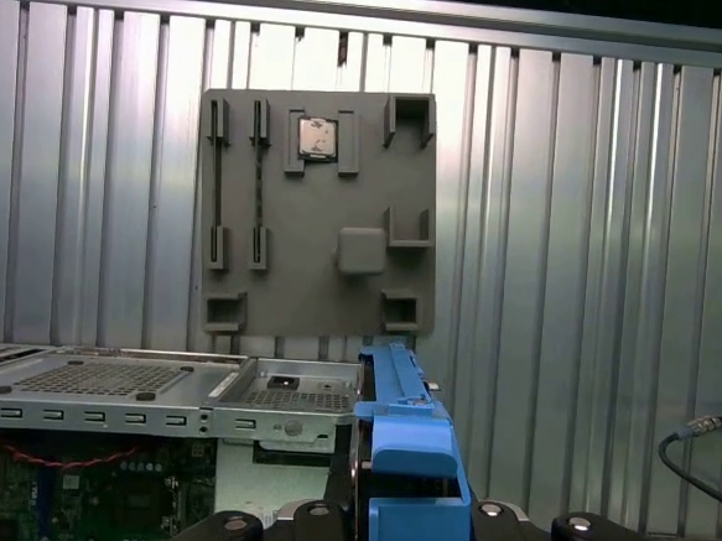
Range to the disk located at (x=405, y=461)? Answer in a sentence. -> The camera is 0.106 metres from the disk located at (x=405, y=461).
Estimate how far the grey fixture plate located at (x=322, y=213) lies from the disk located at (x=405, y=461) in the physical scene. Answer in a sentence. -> My estimate is 0.344 metres.
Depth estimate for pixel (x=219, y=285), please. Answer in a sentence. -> The depth is 0.425 metres.
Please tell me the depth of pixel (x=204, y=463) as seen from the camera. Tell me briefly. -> Roughly 0.413 metres.
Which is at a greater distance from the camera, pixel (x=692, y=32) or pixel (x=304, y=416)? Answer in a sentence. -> Pixel (x=692, y=32) is the more distant one.
